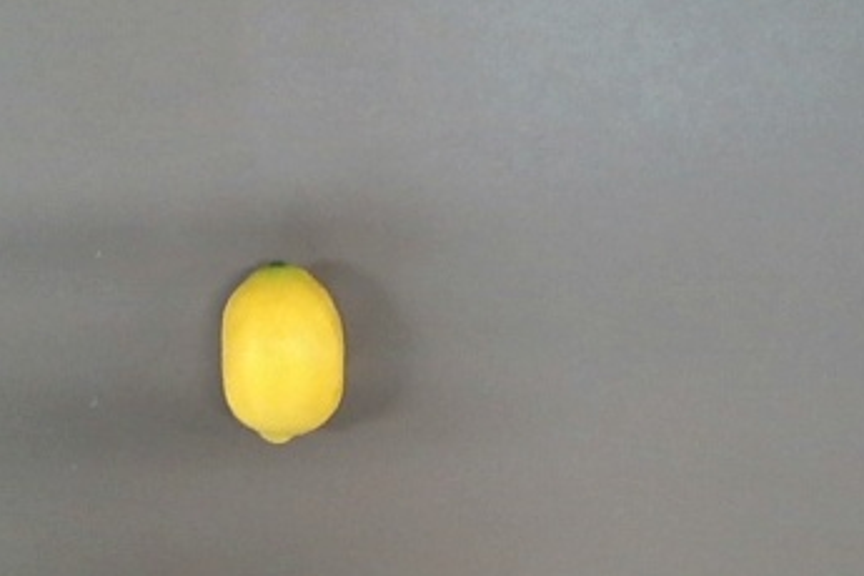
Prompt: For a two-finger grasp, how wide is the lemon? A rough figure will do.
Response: A gripper closing on the lemon needs an opening of about 6 cm.

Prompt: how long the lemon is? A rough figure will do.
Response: The estimated length of the lemon is 9 cm.

